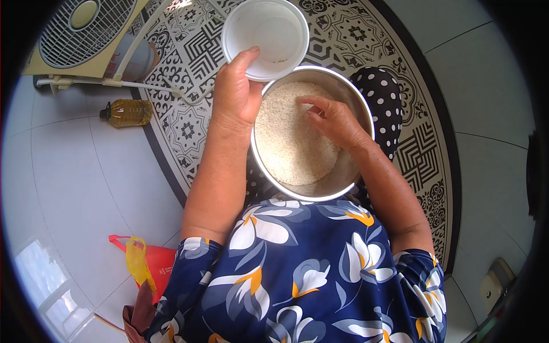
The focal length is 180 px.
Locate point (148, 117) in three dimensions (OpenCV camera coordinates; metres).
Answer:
(-0.745, -0.351, 0.841)

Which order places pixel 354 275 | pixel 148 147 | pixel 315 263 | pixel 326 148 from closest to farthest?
1. pixel 354 275
2. pixel 315 263
3. pixel 326 148
4. pixel 148 147

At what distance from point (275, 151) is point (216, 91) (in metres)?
0.182

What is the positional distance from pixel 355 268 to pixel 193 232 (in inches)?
9.23

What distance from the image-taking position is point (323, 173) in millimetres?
394

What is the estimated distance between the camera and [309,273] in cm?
18.9

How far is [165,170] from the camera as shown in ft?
3.003

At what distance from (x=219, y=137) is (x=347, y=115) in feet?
0.667

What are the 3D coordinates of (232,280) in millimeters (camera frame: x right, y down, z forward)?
(-46, 124, 179)

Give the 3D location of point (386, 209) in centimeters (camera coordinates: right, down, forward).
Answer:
(19.1, 5.6, 24.2)

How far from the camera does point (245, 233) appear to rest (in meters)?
0.228

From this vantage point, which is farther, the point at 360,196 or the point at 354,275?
the point at 360,196

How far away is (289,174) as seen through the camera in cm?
37.2

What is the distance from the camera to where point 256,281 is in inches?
7.16

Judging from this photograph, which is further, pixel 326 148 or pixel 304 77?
pixel 326 148

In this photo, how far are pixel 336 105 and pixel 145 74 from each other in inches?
44.48

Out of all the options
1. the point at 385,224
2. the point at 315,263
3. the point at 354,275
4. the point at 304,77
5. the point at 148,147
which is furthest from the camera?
the point at 148,147

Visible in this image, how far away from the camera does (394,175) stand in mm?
236

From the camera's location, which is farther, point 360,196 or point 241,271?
point 360,196

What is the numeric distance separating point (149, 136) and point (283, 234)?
105.0 cm

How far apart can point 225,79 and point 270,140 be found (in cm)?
17.5

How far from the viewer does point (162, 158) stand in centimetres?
90.1

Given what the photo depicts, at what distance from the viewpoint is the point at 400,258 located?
0.186 metres
